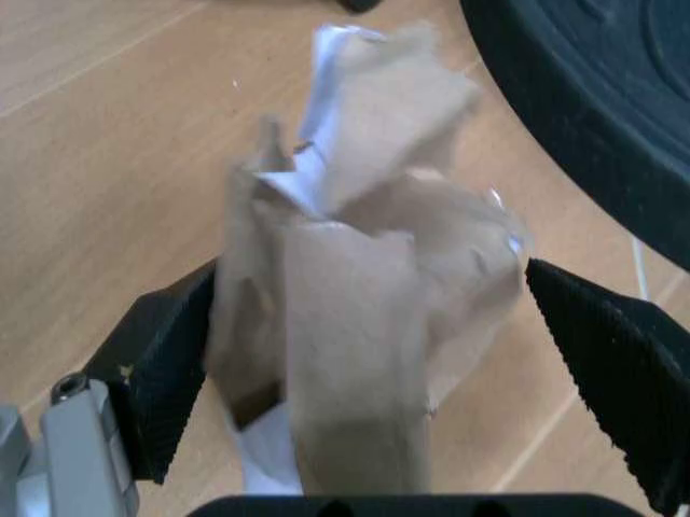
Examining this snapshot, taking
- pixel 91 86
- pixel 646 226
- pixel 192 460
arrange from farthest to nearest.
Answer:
1. pixel 91 86
2. pixel 646 226
3. pixel 192 460

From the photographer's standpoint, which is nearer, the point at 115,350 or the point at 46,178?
the point at 115,350

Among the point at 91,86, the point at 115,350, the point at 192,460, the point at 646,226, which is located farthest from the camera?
the point at 91,86

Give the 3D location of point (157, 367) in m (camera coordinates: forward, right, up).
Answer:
(0.080, -0.043, -0.019)

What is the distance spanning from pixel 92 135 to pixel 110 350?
0.612ft

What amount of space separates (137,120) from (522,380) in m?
0.251

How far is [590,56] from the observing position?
0.187m

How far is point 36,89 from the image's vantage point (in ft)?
0.738

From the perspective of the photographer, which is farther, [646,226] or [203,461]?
[646,226]

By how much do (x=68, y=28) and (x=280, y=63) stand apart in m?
0.153

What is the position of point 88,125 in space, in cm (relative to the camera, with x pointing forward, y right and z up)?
(21.7, -16.0, 6.4)

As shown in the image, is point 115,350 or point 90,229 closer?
point 115,350

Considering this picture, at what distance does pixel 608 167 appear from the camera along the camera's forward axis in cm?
18.5

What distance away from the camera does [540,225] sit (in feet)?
0.652

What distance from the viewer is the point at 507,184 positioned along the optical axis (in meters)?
0.207

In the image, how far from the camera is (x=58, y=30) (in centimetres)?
24.2

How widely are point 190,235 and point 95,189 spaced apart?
0.211 ft

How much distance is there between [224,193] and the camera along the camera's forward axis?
203mm

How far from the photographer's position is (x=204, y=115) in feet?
0.723

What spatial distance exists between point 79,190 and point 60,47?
0.095m

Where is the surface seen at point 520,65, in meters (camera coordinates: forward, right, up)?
(0.206, 0.106, 0.087)

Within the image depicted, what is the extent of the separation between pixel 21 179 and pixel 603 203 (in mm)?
340

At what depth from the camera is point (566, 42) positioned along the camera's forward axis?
0.192 metres
